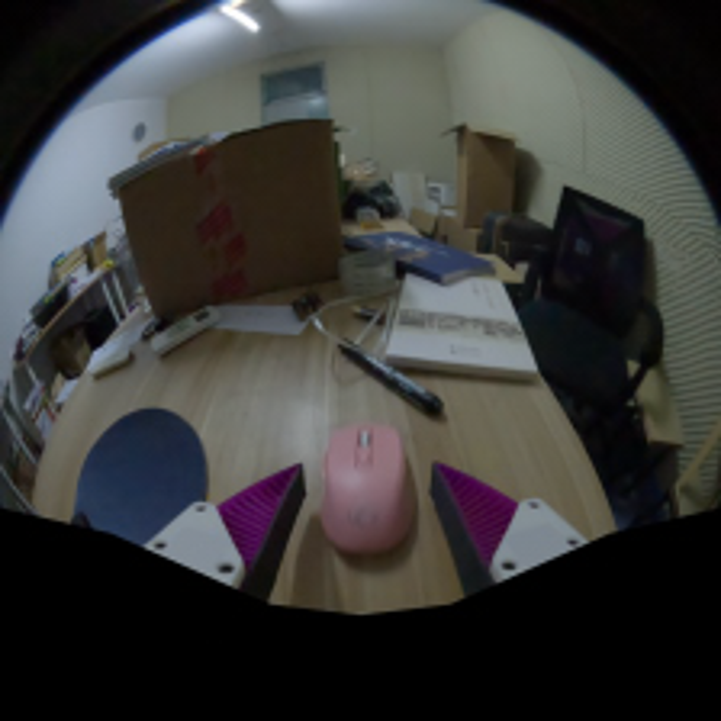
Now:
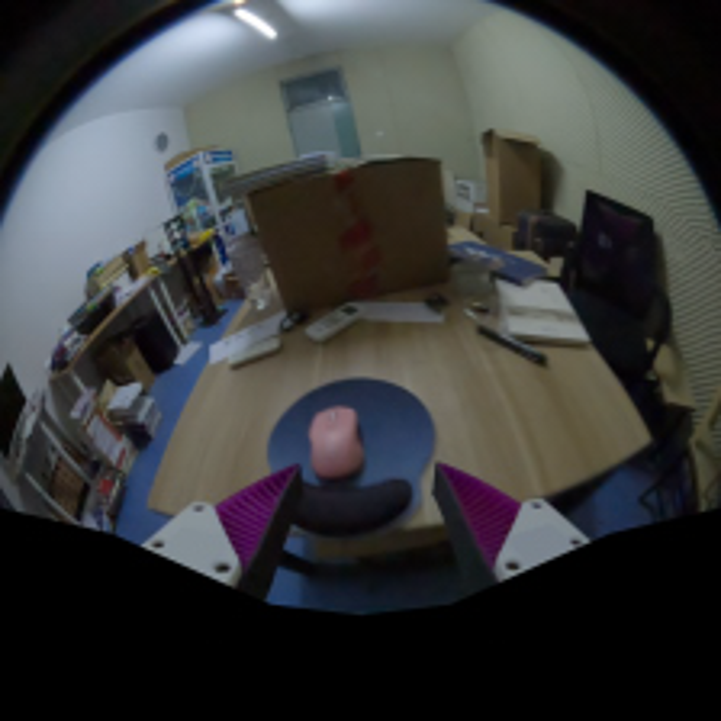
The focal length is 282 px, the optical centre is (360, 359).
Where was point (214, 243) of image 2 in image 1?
hidden
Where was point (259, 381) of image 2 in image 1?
[101, 396]
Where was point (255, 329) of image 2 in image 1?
[127, 335]
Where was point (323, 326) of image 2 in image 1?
[165, 336]
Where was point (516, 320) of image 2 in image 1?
[408, 334]
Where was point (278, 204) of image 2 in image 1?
[141, 195]
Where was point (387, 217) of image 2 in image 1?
[253, 196]
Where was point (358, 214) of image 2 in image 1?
[218, 196]
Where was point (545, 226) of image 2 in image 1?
[513, 229]
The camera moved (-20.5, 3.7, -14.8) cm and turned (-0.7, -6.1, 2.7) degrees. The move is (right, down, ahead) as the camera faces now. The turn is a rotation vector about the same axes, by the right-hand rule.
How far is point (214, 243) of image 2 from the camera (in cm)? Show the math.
Same point in image 1: hidden, so can't triangulate
Estimated depth: about 263.5 cm
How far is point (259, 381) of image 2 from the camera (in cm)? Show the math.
Same point in image 1: (101, 396)
Lens distortion: too large to triangulate
Estimated depth: about 49.8 cm
